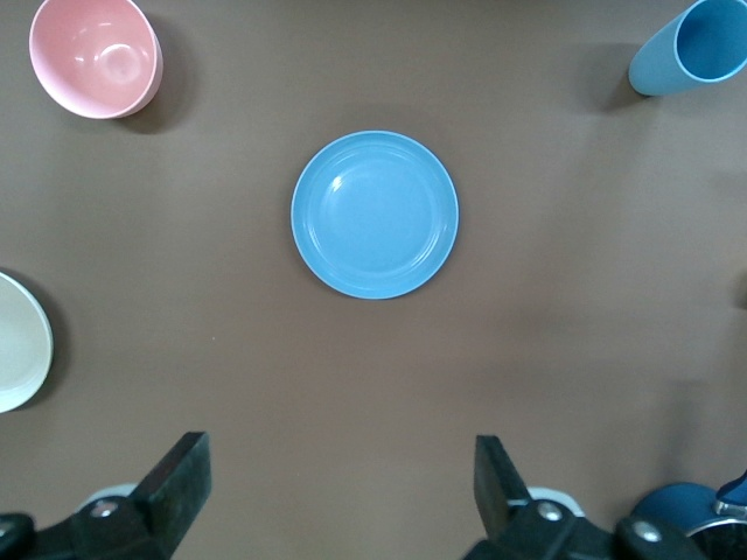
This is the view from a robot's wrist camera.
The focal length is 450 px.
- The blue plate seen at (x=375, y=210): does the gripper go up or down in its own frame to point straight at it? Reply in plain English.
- In gripper coordinates, the vertical direction toward the blue plate seen at (x=375, y=210) is up.
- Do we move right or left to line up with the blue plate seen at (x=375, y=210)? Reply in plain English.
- Relative to my fingers, the blue plate seen at (x=375, y=210) is on my right.
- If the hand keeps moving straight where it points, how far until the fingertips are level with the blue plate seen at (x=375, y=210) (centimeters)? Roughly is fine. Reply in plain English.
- The remaining forward travel before the fingers are even with the blue plate seen at (x=375, y=210) is 40 cm.
